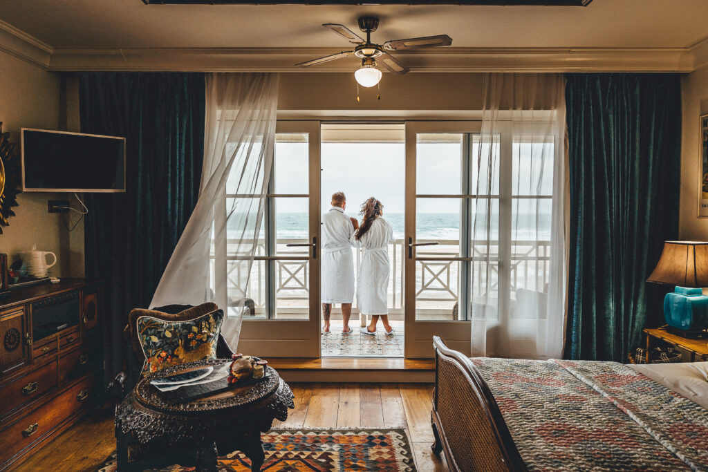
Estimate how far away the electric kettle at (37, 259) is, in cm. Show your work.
Endpoints: (23, 261), (57, 261)
True size ≈ 22.0 cm
Size in the image = 57 - 23 = 34 px
Focal length ≈ 430 px
Distance = focal length * true size / size in the image = 430 * 22.0 / 34 = 278.2 cm
